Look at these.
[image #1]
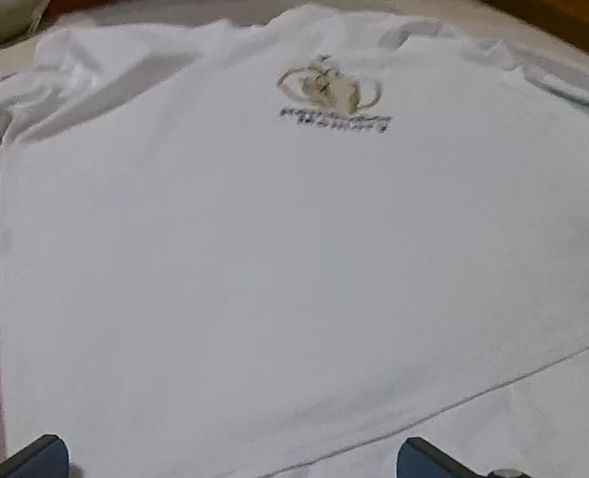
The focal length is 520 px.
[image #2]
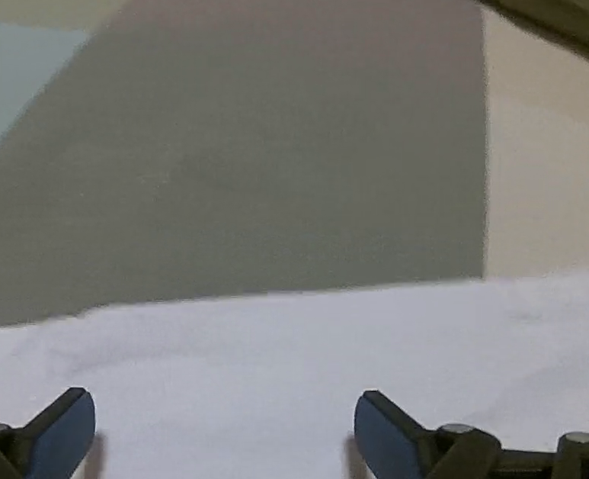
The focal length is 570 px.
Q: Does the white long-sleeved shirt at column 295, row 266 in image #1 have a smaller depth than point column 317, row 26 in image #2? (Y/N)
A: Y
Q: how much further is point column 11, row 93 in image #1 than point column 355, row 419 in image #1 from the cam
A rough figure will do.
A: approximately 15 cm
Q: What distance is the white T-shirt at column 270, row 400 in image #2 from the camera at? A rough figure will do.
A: approximately 18 cm
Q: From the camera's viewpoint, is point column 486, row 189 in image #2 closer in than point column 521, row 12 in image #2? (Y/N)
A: Y
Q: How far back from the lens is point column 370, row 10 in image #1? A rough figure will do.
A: approximately 68 cm
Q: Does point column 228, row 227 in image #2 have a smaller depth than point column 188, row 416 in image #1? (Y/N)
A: N
